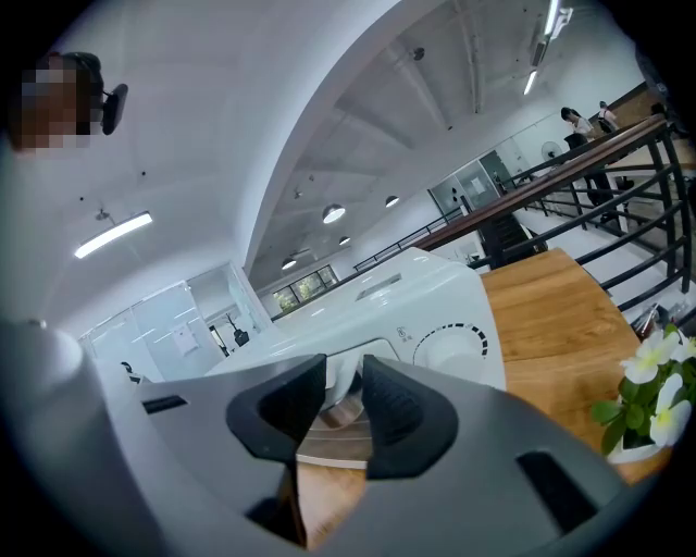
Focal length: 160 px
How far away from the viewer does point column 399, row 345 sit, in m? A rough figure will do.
0.11 metres
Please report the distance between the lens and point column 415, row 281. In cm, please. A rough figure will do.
12 centimetres
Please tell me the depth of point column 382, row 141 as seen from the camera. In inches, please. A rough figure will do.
135 inches
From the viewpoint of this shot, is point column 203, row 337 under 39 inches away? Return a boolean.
False
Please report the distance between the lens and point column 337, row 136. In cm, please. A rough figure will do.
277 centimetres
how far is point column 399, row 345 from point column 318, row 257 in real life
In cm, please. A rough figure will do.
618 centimetres
